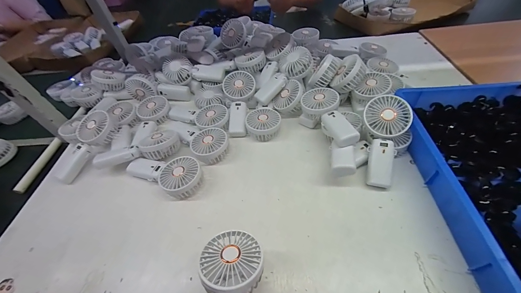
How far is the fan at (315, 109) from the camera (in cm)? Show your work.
Edges: (300, 102), (340, 102)
Actual size: about 9.9 cm
Size in pixels = 340 - 300 = 40 px
Focal length: about 220 px
Distance = focal length * actual size / size in pixels = 220 * 9.9 / 40 = 54.5 cm
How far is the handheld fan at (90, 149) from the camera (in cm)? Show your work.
Edges: (108, 112), (60, 181)
Actual size: about 20.5 cm
Size in pixels = sqrt((108 - 60)^2 + (181 - 112)^2) = 84 px
Distance = focal length * actual size / size in pixels = 220 * 20.5 / 84 = 53.7 cm
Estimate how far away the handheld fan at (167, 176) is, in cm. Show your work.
Edges: (132, 160), (194, 193)
Actual size: about 15.3 cm
Size in pixels = sqrt((194 - 132)^2 + (193 - 160)^2) = 70 px
Distance = focal length * actual size / size in pixels = 220 * 15.3 / 70 = 48.1 cm
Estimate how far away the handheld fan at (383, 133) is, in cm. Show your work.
Edges: (395, 95), (367, 184)
Actual size: about 19.2 cm
Size in pixels = sqrt((395 - 367)^2 + (184 - 95)^2) = 93 px
Distance = focal length * actual size / size in pixels = 220 * 19.2 / 93 = 45.4 cm
